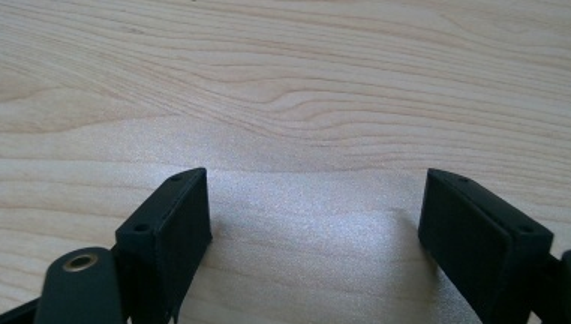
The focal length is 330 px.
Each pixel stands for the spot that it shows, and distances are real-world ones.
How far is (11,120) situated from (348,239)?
13.7 cm

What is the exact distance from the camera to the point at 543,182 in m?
0.112

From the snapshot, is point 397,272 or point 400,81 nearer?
point 397,272

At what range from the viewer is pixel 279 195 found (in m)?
0.110

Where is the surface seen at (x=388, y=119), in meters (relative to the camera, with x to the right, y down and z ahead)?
(0.040, -0.017, 0.127)

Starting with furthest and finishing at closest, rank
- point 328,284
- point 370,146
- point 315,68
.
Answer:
point 315,68, point 370,146, point 328,284

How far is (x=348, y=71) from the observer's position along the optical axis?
14.0 cm

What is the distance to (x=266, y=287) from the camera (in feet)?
0.312

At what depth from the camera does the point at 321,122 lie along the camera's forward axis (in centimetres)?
12.6

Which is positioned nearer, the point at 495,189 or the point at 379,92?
the point at 495,189

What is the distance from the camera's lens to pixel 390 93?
0.438 feet

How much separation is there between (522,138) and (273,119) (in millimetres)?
94

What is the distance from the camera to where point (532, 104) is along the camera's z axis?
13.0cm

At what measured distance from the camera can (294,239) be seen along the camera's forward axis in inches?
4.03

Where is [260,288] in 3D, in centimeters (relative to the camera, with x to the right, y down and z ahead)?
(-0.7, 3.7, 9.5)

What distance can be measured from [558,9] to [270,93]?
15.1 centimetres

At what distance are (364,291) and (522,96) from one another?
4.14 inches

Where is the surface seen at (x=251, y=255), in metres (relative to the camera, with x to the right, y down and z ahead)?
(-0.011, 0.029, 0.100)

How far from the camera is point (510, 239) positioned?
6.0 cm

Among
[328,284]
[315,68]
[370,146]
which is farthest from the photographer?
[315,68]

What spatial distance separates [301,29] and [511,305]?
0.135 m

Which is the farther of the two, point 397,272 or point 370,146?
point 370,146

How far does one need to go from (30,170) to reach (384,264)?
12.6 centimetres
